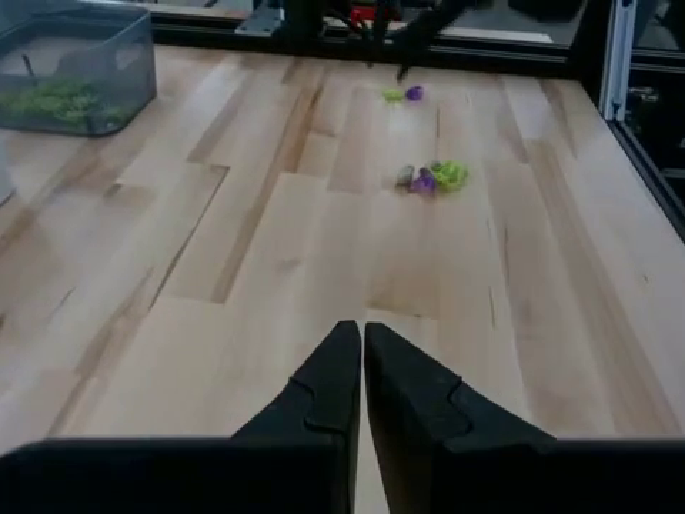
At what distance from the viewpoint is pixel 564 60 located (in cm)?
58.4

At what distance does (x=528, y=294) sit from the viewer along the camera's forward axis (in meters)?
0.31

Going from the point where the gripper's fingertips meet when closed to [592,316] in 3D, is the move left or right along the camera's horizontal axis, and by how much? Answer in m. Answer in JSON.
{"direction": "right", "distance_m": 0.152}

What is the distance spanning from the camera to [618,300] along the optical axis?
30.8cm

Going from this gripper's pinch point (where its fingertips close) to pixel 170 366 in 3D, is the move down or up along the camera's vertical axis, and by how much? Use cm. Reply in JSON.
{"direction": "down", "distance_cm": 4.0}

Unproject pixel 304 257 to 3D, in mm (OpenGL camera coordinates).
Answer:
(-27, -1, -321)

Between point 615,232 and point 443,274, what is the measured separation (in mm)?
152

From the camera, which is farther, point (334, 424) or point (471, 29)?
point (471, 29)

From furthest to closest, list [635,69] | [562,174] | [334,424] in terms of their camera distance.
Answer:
[635,69] → [562,174] → [334,424]

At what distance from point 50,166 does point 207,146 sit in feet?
0.44

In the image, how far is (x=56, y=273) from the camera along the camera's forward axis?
29.4 centimetres

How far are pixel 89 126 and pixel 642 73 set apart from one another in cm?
62.6

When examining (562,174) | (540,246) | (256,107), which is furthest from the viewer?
(256,107)

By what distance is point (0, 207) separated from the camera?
0.34 m

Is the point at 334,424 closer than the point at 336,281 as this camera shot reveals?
Yes

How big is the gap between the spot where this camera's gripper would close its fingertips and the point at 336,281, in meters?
0.20

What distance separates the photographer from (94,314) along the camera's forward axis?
27.1cm

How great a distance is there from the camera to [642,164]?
43.9 cm

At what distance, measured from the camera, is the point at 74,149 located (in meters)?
0.41

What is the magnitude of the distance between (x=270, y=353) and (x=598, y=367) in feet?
0.61

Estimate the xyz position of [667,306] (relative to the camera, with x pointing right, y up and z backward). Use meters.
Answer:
(0.210, -0.032, -0.306)

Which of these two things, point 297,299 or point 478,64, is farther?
point 478,64

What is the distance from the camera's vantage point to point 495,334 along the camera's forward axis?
0.28 metres

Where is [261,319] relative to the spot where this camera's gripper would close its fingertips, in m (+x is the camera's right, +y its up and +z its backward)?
(-0.054, -0.017, -0.168)

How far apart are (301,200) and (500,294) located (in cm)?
16.5

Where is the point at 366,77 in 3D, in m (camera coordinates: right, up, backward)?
(0.028, 0.215, -0.559)

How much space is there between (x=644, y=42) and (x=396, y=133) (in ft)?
1.42
